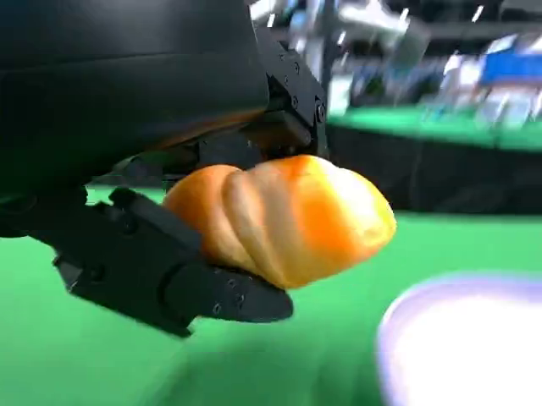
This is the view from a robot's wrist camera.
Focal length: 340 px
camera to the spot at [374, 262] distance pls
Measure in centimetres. 32.4 centimetres
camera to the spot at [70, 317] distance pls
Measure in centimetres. 23.7 centimetres
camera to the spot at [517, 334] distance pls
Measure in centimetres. 21.4 centimetres
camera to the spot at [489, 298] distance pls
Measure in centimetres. 23.7 centimetres
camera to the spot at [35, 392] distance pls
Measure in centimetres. 17.3 centimetres
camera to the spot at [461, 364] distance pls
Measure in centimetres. 19.0 centimetres
